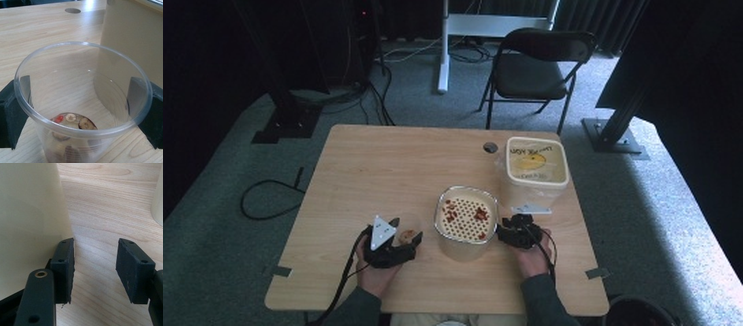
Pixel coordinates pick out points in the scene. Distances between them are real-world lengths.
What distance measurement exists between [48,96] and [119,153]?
0.323 ft

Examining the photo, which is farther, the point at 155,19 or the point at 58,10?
the point at 58,10

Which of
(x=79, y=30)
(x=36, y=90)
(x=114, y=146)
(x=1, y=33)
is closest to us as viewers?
(x=36, y=90)

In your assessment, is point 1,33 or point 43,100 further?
point 1,33

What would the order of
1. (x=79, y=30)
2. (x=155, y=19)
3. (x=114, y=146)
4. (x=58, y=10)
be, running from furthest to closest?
(x=58, y=10) → (x=79, y=30) → (x=114, y=146) → (x=155, y=19)

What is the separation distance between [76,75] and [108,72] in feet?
0.091

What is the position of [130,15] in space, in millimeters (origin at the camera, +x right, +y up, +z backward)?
(44, 60, -139)

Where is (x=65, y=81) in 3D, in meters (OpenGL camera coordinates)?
(-0.014, 0.000, -0.130)

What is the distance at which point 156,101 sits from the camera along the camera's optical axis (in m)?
0.078

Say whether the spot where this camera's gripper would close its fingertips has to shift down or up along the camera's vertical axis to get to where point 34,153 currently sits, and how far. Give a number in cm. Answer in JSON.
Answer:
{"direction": "down", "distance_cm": 6.6}

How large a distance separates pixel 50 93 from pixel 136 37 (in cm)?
8.9

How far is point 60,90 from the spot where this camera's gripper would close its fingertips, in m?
0.026

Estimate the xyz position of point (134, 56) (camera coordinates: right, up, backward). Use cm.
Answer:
(4.9, 2.3, -14.3)

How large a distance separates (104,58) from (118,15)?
62 mm

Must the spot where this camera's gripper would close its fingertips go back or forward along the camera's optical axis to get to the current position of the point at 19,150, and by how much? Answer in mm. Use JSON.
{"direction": "forward", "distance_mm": 30}

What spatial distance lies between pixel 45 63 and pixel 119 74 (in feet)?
0.173

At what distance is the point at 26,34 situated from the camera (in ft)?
1.040

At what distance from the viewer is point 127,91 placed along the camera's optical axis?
0.332 ft

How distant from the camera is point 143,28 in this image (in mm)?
135

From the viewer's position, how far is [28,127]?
16.3 cm

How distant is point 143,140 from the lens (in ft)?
0.572

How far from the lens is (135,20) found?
5.43 inches

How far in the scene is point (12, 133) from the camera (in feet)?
0.231

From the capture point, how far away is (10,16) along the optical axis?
376 mm

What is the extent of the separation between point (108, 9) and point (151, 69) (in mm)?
80

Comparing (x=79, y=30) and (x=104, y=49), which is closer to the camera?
(x=104, y=49)

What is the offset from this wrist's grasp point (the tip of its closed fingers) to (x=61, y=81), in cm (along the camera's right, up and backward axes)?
(-1.5, 0.7, -1.3)
